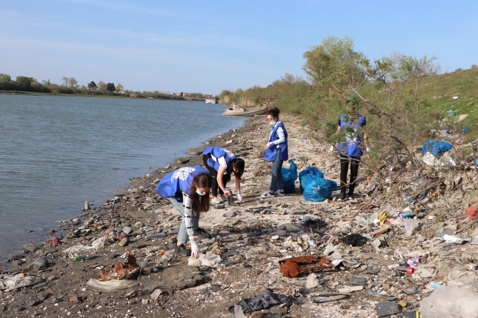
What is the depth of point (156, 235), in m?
5.988
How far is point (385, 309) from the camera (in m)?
3.420
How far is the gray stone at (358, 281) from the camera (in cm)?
398.8
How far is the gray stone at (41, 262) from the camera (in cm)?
517.6
